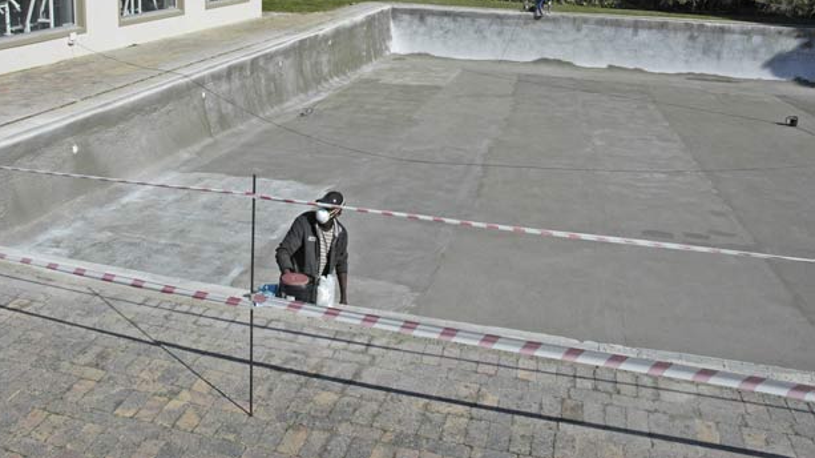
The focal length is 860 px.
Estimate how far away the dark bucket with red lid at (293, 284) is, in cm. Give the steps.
Opposite edges: (278, 286), (311, 286)
Real span ≈ 25.4 cm
Apparent span = 311 - 278 = 33 px
Distance from the camera = focal length × real span / apparent span = 860 × 25.4 / 33 = 661.9 cm
